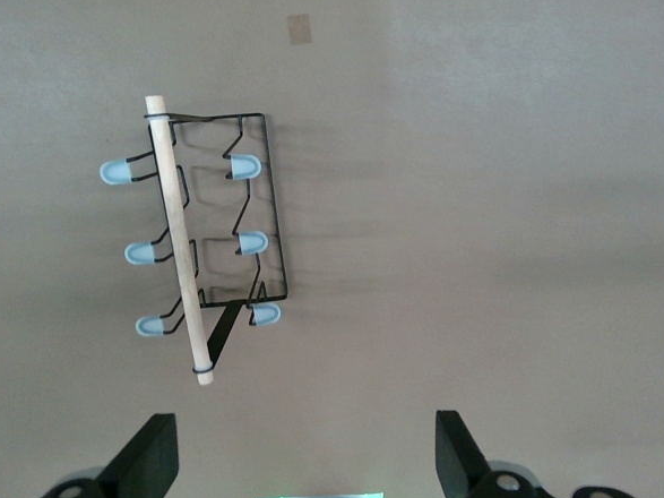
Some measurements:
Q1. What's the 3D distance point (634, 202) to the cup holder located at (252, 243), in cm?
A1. About 48.0 cm, straight-line.

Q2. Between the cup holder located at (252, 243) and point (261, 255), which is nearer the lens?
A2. Should be the cup holder located at (252, 243).

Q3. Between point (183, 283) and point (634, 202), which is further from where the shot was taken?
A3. My answer is point (634, 202).

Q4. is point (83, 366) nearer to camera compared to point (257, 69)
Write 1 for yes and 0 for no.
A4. 0

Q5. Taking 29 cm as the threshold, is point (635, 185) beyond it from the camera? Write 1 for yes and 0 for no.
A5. 1

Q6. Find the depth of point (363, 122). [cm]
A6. Maybe 51.1 cm.

